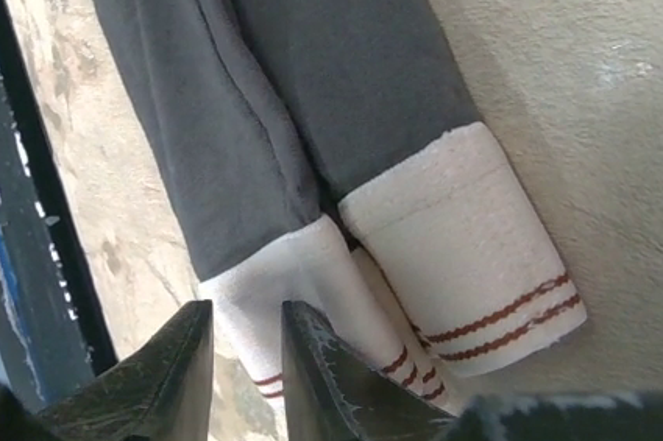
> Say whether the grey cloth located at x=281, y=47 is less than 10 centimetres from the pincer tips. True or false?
true
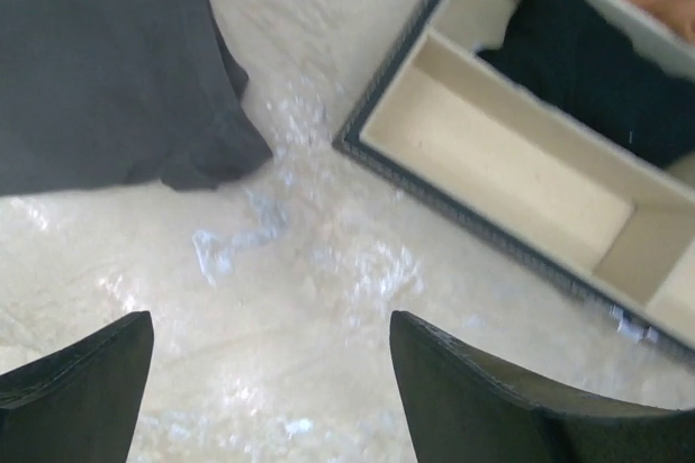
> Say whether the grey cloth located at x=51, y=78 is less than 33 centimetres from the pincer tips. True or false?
true
